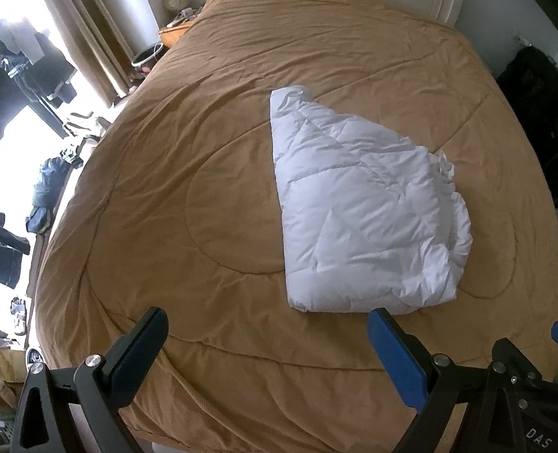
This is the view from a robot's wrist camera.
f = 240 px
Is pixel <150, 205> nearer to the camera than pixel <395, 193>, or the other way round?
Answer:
pixel <395, 193>
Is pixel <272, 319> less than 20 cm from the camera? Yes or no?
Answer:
no
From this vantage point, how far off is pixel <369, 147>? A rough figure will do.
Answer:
35 cm
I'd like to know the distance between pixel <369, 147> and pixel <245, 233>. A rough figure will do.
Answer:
26 cm
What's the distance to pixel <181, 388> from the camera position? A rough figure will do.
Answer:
30 cm
